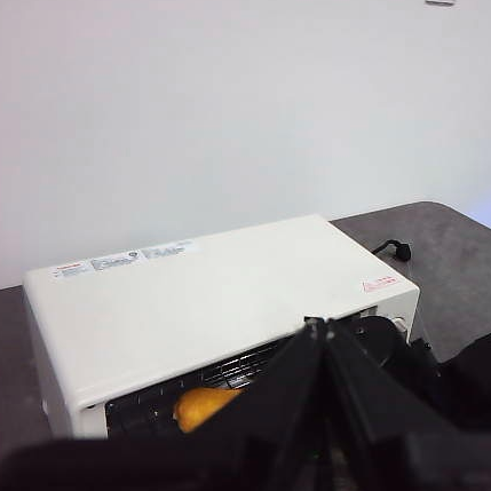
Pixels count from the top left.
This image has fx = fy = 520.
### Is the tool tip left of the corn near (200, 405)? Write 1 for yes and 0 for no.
0

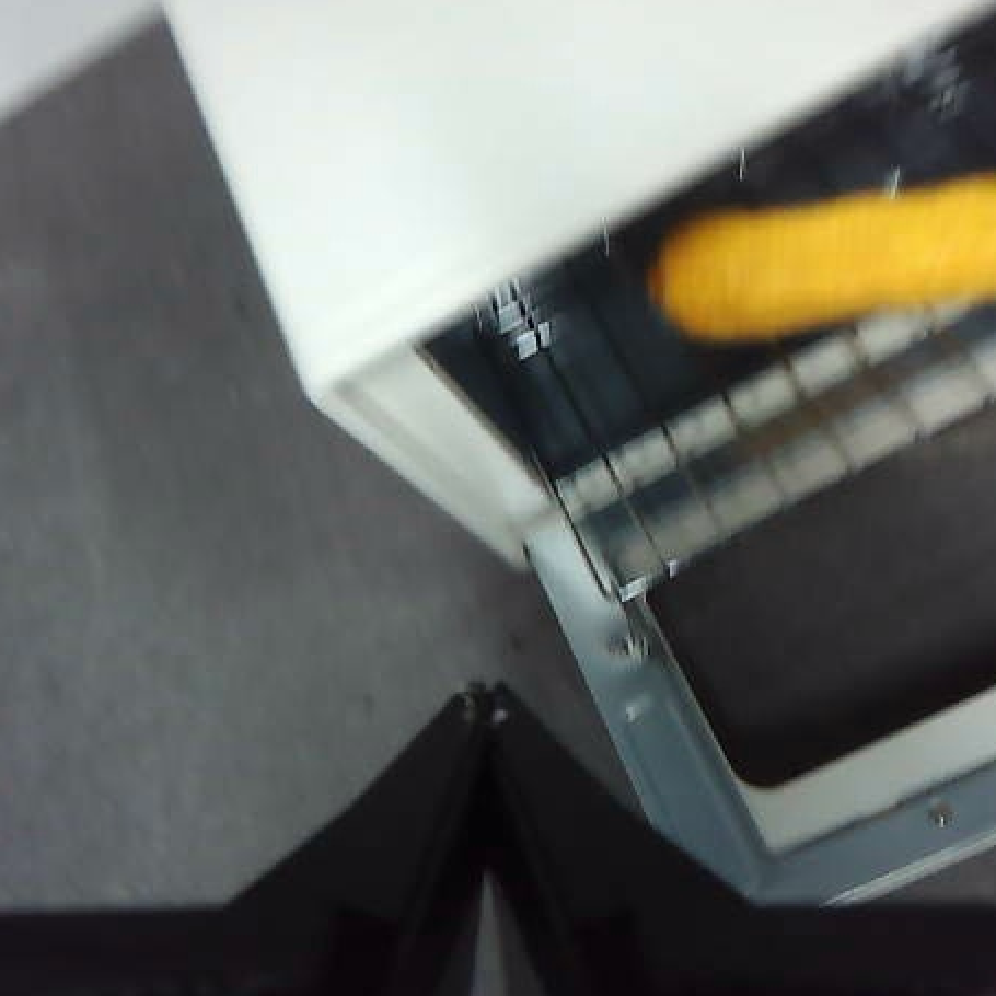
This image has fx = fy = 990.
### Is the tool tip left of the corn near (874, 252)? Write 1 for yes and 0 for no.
1

